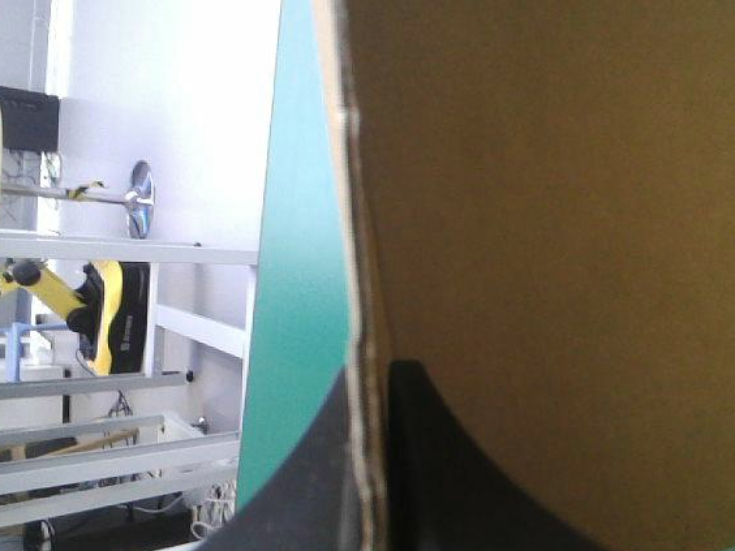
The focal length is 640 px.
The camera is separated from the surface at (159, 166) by 333.8 cm.
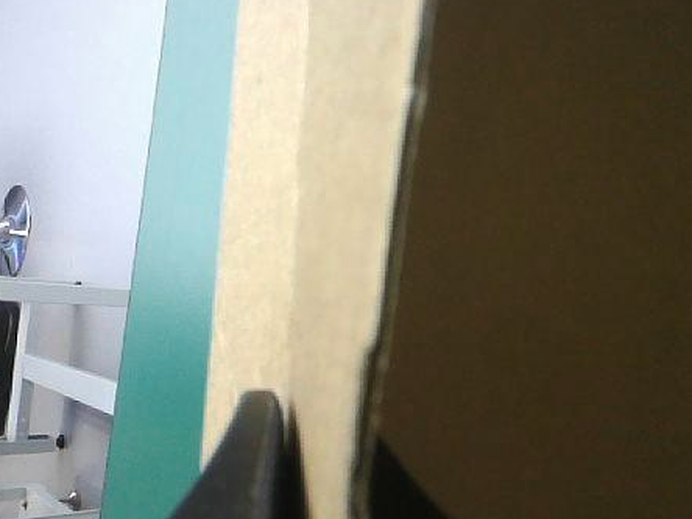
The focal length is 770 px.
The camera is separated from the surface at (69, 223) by 269.9 cm.
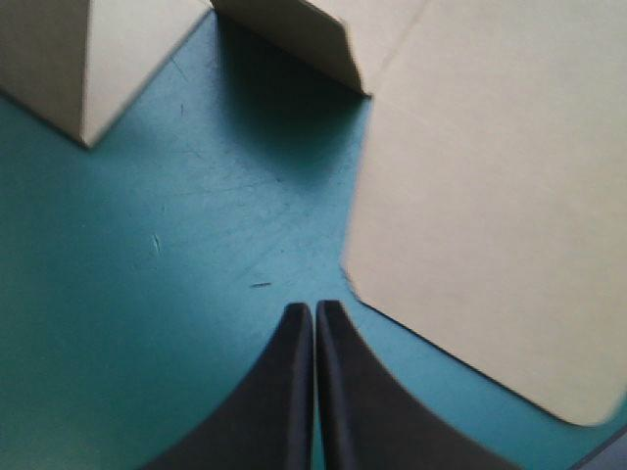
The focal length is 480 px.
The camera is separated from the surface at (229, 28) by 25.8 cm.
